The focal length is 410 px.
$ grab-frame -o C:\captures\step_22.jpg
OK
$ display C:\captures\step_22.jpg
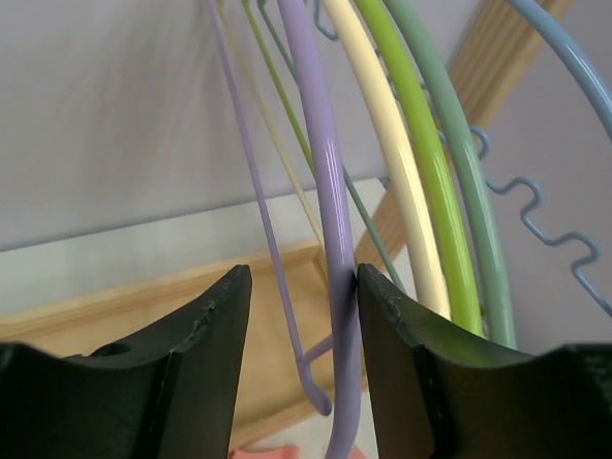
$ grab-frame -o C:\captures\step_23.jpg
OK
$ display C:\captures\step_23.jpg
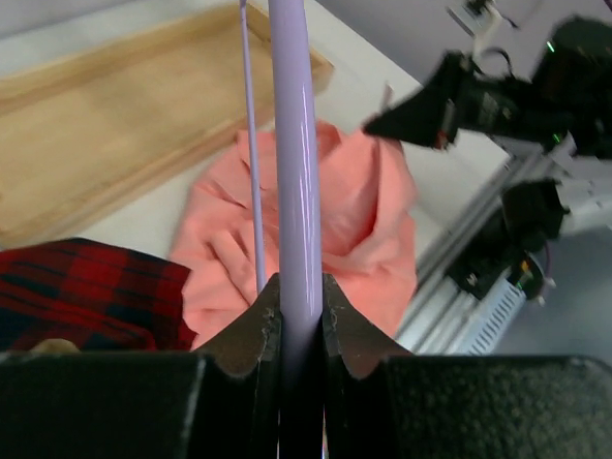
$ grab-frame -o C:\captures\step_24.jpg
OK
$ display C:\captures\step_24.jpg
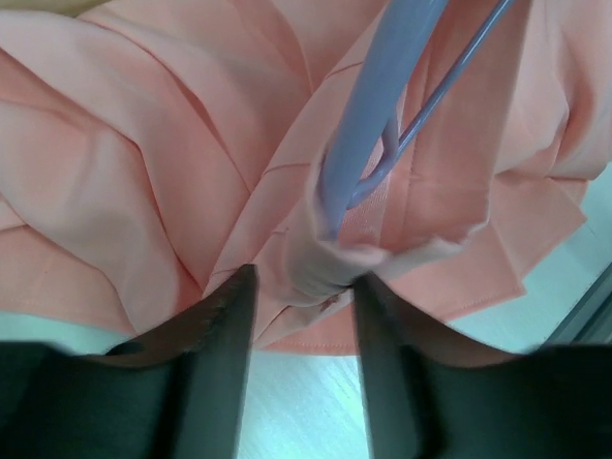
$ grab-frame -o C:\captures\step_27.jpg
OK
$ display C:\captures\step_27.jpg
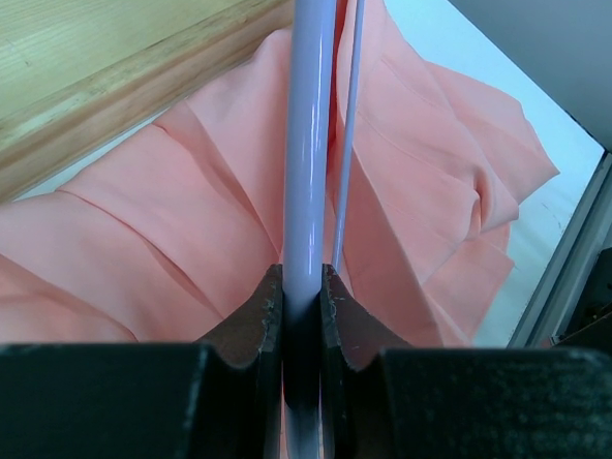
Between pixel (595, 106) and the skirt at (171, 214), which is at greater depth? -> pixel (595, 106)
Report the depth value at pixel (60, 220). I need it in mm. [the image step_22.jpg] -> around 582 mm
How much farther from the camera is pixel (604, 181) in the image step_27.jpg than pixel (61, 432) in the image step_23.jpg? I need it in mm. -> 449 mm
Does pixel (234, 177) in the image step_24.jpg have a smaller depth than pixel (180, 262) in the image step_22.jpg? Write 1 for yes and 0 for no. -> 1
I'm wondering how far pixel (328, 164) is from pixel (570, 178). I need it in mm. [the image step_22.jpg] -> around 538 mm
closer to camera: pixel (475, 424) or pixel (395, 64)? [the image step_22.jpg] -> pixel (475, 424)
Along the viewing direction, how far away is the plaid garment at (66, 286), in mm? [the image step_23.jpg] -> around 335 mm
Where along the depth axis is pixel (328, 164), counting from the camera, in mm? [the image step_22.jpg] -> around 144 mm
